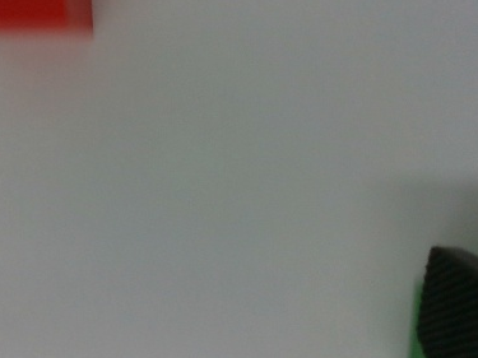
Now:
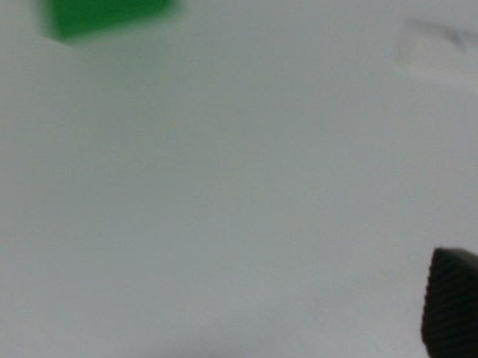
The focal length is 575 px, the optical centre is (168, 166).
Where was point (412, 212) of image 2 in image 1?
out of view
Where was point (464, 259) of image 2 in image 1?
on the gripper
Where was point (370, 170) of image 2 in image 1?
out of view
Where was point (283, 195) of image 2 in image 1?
out of view
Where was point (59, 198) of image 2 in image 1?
out of view
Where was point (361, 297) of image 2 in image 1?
out of view
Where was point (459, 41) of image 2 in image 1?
out of view
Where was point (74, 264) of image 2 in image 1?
out of view
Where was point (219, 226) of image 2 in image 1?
out of view
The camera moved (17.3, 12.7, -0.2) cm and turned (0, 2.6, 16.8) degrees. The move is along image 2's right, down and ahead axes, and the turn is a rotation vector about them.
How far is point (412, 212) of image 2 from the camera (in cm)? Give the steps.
Match in image 1: out of view, so can't triangulate
Depth by eye ≈ 28.7 cm
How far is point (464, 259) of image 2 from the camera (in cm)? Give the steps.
Match in image 1: it moves with the camera, so can't triangulate
Depth by eye ≈ 11.4 cm
